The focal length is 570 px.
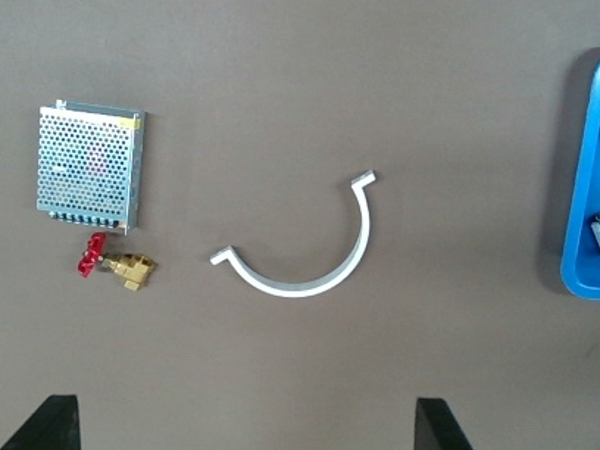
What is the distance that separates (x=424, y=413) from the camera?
14.3cm

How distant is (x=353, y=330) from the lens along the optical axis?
0.658 m

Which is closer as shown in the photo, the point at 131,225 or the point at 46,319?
the point at 131,225

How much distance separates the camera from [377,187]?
2.028 feet

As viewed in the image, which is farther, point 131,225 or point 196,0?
point 131,225

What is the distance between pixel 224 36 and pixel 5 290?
0.388 metres

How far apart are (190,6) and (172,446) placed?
51.3 centimetres

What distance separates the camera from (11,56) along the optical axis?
592mm

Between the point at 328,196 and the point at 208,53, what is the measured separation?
0.197m

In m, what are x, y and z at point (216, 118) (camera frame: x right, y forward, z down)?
(-0.089, 0.604, -0.114)

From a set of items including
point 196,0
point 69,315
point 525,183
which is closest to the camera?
point 196,0

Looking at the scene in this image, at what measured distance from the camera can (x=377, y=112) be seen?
1.967 feet

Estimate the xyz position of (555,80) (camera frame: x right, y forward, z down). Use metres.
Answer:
(0.262, 0.589, -0.149)

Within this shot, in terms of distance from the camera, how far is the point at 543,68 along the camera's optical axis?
0.586m

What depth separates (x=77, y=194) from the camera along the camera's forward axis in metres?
0.591

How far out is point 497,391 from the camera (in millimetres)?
674

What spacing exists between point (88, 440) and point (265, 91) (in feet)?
1.562

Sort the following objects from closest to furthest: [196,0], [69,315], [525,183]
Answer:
[196,0]
[525,183]
[69,315]

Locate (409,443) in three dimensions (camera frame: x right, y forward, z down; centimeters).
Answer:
(13.1, 69.1, 26.2)

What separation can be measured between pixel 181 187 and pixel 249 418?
29.0 cm

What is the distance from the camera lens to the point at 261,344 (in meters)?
0.665

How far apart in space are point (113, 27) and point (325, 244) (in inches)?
12.71
